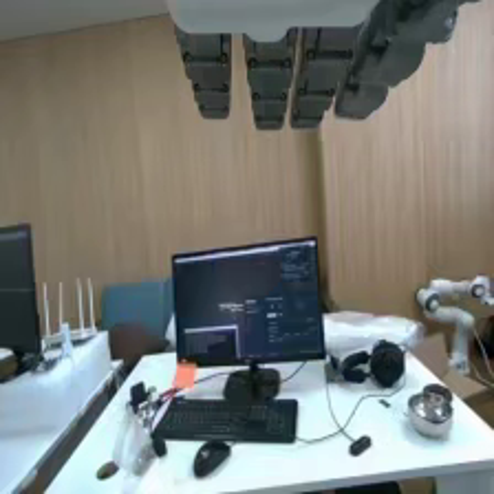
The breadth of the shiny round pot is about 0.105 m.
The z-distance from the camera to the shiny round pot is 0.822 m.
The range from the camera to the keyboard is 0.957 m.
